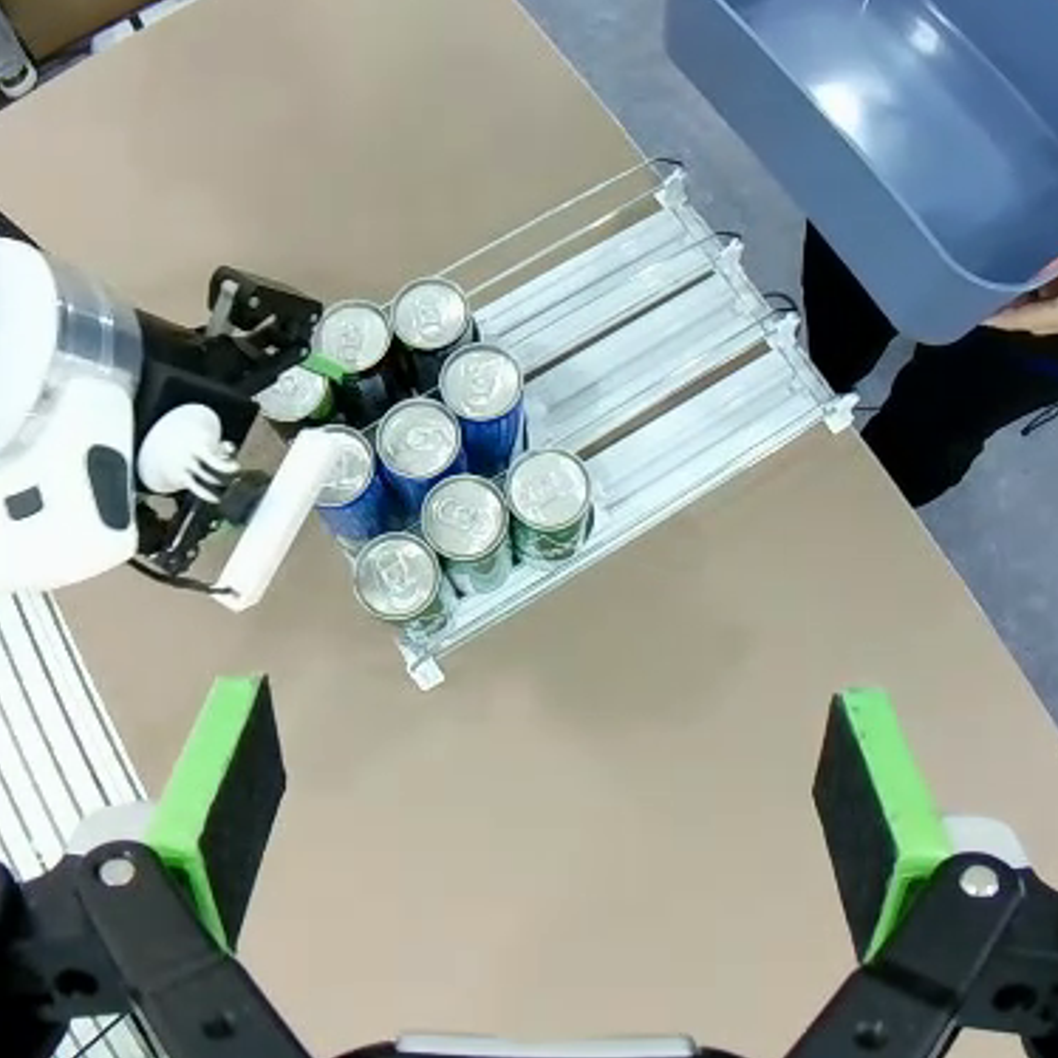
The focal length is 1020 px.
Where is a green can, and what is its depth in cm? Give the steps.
Location: (550, 482)
Opposite edges: (510, 510), (589, 502)
Size in pixels = sqrt((589 - 510)**2 + (510 - 502)**2) = 79 px
Physical size ~ 4.7 cm
Depth = focal length * physical size / size in pixels = 1020 * 4.7 / 79 = 60.7 cm
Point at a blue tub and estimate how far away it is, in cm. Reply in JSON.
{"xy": [889, 52], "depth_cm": 59.1}
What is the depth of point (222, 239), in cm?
81.9
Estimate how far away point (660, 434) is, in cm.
75.0
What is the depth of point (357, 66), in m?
0.874
